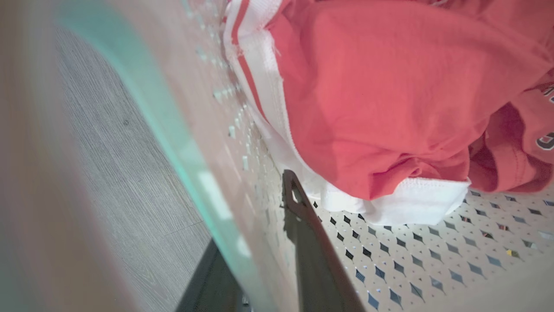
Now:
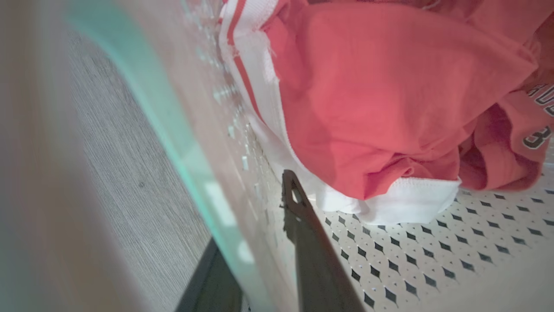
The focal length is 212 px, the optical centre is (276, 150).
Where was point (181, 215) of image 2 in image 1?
[165, 153]
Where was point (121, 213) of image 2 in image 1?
[107, 152]
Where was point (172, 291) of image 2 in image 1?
[159, 231]
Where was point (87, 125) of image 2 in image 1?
[72, 62]
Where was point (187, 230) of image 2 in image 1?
[171, 169]
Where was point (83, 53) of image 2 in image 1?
out of view
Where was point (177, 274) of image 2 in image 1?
[164, 213]
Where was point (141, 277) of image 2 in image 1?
[129, 216]
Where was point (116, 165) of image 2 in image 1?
[101, 103]
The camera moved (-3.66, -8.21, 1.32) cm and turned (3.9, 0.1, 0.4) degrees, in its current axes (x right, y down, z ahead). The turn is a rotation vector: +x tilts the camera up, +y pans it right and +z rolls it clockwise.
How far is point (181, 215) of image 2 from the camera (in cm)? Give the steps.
Match in image 1: (165, 153)
Lens distortion: small
Without the rotation = (165, 153) rotated by (-3.9, -0.1, -0.4) degrees = (164, 168)
Shift in y = 168 - 215 = -47 px
Pixels from centre = 168 - 150 = 18 px
Depth = (focal length * move down - pixels from centre * move ahead) / shift = (212 * (-8.21) - 18 * 1.32) / (-47) = (-1740.52 - 23.76) / (-47) = -1764.28 / (-47) = 37.5 cm
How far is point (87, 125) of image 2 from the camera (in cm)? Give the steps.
Match in image 1: (72, 62)
Lens distortion: too large to triangulate
Depth by eye: about 33.4 cm
